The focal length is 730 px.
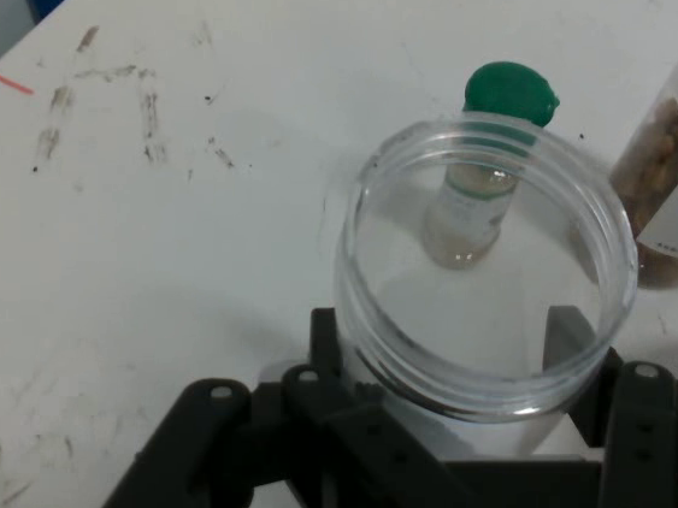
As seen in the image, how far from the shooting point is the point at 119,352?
32.4cm

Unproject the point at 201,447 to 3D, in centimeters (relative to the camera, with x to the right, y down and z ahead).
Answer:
(-2.3, 3.2, 12.1)

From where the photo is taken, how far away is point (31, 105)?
1.311 feet

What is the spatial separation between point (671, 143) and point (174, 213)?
0.230 meters

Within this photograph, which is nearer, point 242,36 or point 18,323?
point 18,323

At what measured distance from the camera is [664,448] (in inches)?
4.53

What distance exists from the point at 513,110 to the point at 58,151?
237 mm

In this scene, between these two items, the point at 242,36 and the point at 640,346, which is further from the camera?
the point at 242,36

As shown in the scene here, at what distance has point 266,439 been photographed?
0.138 metres

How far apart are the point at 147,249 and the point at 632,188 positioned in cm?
22.9

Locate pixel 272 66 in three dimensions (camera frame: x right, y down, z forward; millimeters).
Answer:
(-39, -111, 431)

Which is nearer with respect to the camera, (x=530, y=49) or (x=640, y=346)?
(x=640, y=346)

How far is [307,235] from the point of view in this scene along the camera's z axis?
1.204 ft

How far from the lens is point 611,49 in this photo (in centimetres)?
46.0

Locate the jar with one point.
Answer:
(488,297)

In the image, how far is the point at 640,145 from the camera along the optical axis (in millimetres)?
327

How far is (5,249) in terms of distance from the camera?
0.349 metres

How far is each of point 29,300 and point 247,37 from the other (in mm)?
205
